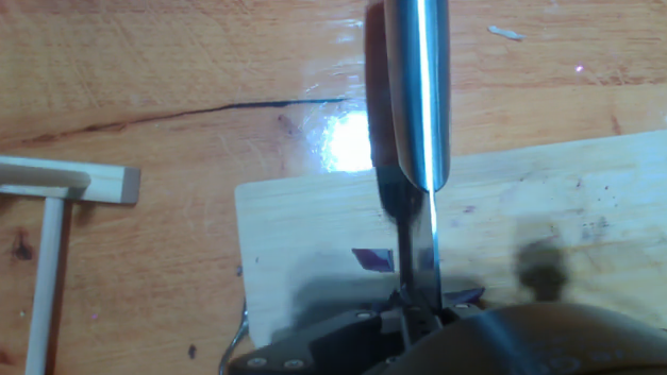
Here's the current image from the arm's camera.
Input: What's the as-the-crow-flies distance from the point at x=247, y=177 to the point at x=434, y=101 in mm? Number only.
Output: 133
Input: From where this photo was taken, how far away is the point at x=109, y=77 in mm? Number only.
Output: 274
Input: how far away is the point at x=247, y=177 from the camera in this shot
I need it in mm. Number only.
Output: 270
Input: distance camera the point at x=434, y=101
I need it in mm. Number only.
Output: 169
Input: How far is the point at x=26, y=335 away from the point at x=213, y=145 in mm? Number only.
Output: 146
